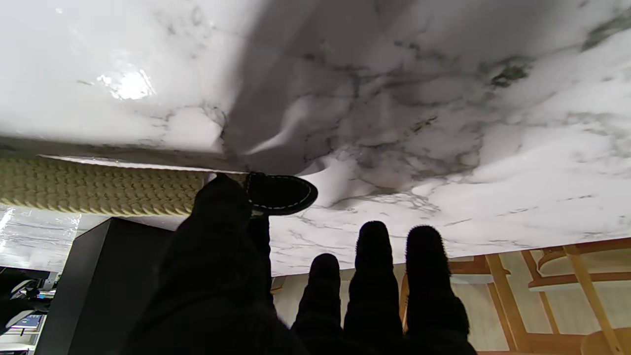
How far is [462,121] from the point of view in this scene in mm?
102

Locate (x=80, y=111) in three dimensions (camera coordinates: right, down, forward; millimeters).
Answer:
(-90, -30, 105)

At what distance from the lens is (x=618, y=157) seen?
12.1 cm

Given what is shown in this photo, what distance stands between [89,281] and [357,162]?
23.2 cm

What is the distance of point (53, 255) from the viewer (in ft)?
1.396

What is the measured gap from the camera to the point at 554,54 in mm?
75

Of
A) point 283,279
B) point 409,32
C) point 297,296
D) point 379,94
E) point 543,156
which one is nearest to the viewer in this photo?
point 409,32

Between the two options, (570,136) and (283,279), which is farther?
(283,279)

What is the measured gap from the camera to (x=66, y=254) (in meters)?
0.403

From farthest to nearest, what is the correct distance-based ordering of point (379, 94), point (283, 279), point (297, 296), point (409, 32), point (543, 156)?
point (283, 279), point (297, 296), point (543, 156), point (379, 94), point (409, 32)

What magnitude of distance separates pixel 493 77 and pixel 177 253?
105 millimetres

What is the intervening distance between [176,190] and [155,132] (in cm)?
3.0

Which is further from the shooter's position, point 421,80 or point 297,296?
point 297,296

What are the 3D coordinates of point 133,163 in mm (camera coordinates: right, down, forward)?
(-92, -13, 140)

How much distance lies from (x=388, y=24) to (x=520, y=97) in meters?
0.057

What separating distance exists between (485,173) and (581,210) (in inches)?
4.10

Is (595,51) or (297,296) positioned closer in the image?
(595,51)

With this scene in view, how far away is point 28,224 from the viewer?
0.261 metres

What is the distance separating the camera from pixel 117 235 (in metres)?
0.229

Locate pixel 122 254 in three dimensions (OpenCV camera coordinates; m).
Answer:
(-0.161, 0.056, 0.230)

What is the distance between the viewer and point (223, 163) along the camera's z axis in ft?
0.448

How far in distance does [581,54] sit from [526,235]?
215 millimetres

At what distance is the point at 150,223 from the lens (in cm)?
24.0
